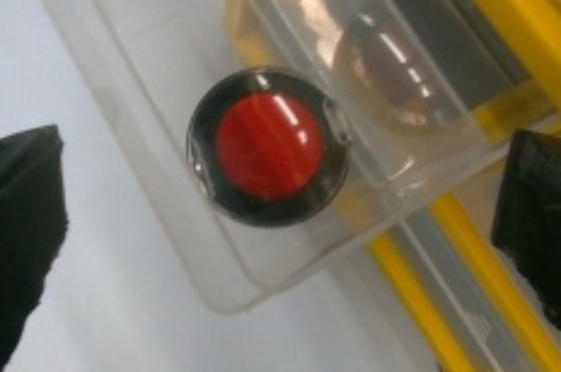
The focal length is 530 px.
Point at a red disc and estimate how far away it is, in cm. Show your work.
Location: (267, 146)
Edge pixels: (233, 108), (306, 182)
Size in the image = √((306 - 233)² + (182 - 108)²) = 104 px
Physical size ≈ 3.8 cm
Depth = focal length · physical size / size in the image = 530 · 3.8 / 104 = 19.4 cm
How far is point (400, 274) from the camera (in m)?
0.286
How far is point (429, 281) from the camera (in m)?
0.265
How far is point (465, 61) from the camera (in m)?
0.235
